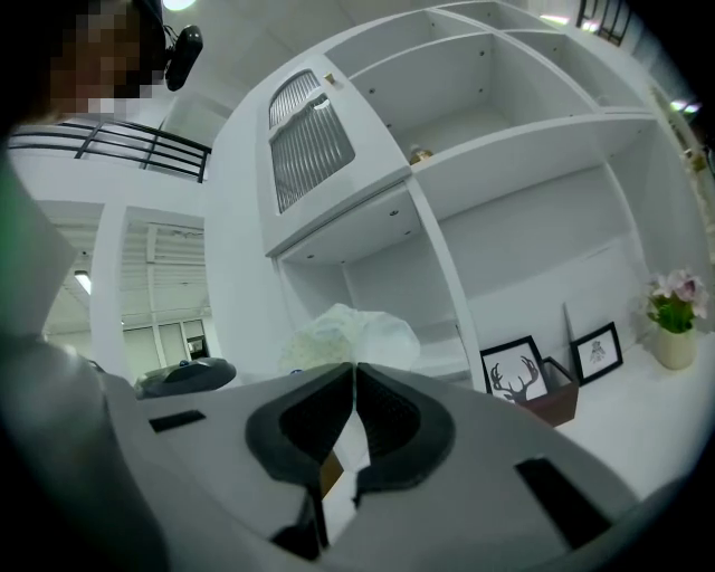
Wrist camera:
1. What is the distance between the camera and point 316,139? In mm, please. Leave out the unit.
259
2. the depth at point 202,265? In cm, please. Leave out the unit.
231.0
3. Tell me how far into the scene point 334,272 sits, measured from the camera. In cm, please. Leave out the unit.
46.6
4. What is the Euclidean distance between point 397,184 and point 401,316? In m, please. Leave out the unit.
0.335
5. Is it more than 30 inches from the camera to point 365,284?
no
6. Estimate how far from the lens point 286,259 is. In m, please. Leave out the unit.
0.316
